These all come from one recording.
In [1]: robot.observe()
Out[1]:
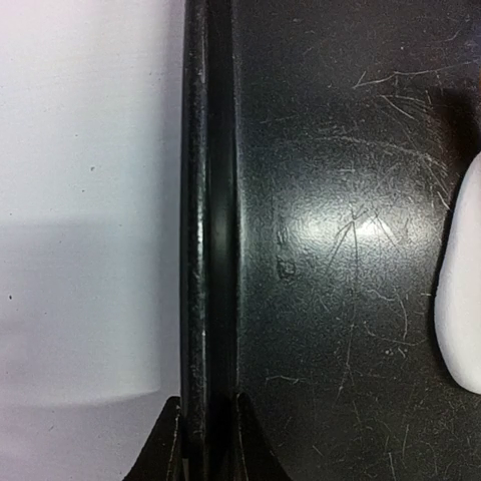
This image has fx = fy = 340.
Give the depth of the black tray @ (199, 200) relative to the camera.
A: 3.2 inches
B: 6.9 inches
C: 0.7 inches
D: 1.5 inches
A

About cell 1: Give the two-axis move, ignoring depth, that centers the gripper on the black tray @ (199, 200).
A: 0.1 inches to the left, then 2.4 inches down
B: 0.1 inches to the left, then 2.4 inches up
B

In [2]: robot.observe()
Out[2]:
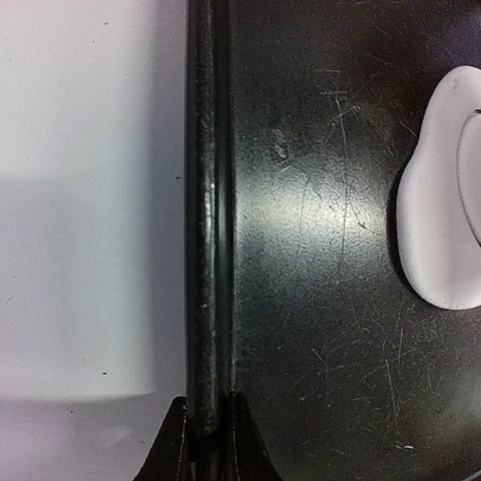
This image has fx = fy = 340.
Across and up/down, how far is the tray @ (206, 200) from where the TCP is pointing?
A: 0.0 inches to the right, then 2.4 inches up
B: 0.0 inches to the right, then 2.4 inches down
A

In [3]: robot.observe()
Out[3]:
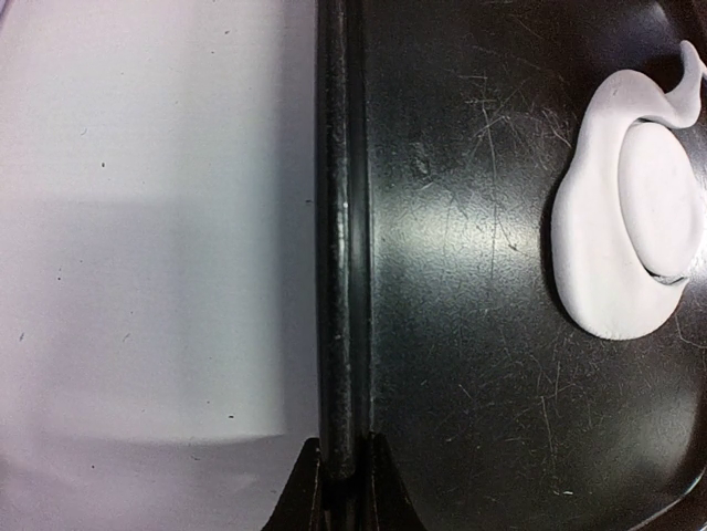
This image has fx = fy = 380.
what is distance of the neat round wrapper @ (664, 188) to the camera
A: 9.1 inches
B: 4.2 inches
B

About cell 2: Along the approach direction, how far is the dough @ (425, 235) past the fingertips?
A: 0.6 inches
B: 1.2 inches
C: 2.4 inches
B

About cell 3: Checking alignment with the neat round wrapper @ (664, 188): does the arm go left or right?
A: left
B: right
B

